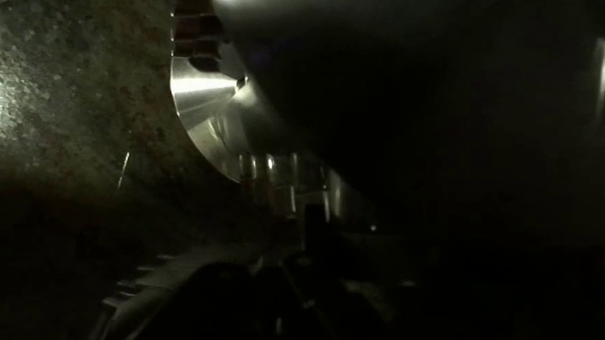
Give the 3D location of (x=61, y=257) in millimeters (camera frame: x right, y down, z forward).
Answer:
(-195, 71, 403)

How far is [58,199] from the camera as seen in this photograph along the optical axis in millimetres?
401

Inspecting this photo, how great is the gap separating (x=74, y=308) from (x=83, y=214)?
0.255 ft

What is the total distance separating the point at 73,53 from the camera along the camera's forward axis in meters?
0.401

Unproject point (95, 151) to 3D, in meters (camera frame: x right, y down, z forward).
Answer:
(-0.168, -0.015, 0.406)

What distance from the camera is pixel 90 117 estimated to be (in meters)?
0.405

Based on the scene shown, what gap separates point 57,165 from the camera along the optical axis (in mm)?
400

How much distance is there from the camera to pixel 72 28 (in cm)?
40.0

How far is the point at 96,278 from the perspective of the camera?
1.343 feet

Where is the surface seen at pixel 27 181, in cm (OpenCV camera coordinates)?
(-21.7, 0.9, 39.5)

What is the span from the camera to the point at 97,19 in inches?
15.90

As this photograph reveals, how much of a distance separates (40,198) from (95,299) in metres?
0.094

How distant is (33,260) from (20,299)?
1.29 inches

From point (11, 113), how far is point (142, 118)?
9.7 centimetres

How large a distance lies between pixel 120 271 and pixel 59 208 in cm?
6.9

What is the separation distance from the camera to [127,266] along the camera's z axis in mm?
415

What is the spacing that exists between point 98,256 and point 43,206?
0.191 ft

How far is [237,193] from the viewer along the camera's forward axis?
433 millimetres
